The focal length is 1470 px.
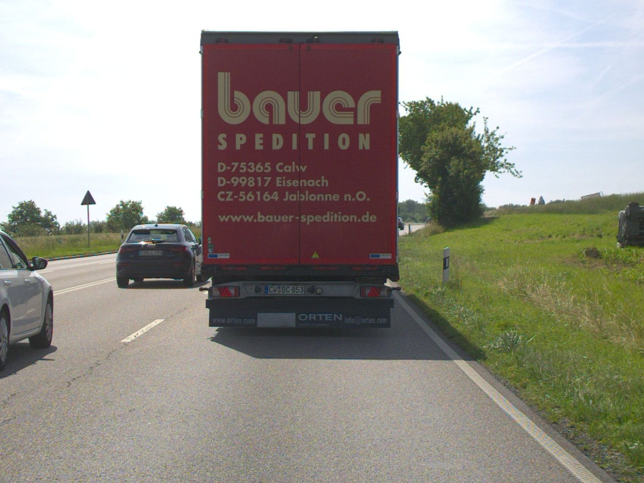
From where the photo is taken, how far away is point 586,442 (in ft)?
33.8

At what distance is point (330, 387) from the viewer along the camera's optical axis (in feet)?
44.2

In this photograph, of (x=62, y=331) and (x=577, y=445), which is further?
(x=62, y=331)

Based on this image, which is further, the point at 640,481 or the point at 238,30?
the point at 238,30

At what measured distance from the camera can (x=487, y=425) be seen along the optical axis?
1104cm

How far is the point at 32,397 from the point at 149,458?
3424mm

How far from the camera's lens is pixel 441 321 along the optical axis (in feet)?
72.8

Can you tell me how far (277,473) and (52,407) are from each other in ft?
12.0

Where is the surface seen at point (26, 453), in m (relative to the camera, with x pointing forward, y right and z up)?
(9.67, -1.95, -1.39)

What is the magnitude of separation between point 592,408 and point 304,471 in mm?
3210

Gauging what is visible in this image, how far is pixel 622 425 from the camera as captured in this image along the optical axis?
10733 millimetres

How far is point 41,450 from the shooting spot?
971cm

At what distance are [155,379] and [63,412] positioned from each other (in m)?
2.42

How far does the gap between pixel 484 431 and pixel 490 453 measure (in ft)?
3.27

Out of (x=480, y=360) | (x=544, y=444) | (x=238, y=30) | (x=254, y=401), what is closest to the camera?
(x=544, y=444)

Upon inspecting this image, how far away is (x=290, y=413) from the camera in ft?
37.9

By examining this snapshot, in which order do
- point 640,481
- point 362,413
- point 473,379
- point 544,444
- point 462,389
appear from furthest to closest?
1. point 473,379
2. point 462,389
3. point 362,413
4. point 544,444
5. point 640,481

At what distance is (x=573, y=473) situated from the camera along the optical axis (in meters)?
8.91

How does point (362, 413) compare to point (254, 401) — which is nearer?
point (362, 413)

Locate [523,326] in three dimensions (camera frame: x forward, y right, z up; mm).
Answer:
(19459, 2647, -1114)

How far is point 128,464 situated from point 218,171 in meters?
9.77

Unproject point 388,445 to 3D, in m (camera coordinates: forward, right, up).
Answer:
(9.99, 0.45, -1.37)

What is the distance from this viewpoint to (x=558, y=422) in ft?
36.8
